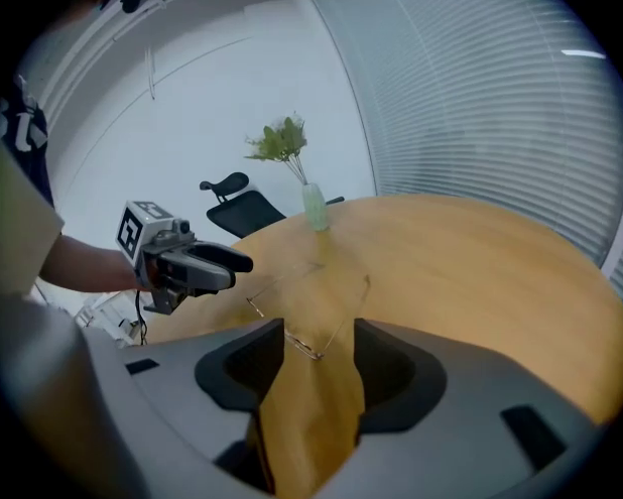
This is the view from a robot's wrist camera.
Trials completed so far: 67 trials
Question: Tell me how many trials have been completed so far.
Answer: 67 trials

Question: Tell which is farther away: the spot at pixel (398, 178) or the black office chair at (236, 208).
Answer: My answer is the black office chair at (236, 208).

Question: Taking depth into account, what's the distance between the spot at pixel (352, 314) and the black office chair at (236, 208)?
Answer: roughly 93.5 centimeters

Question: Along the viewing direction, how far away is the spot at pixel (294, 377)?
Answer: 12.7 centimeters or so.

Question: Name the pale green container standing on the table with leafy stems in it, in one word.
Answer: Vase

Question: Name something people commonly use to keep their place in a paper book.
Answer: A bookmark

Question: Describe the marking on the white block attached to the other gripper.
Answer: It has black-and-white square marker patterns on its faces.

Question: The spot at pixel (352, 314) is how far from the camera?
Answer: It's about 17.3 centimeters away.

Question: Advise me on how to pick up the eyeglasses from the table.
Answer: Grip them gently by the frame, avoiding the lenses and not bending the thin arms.

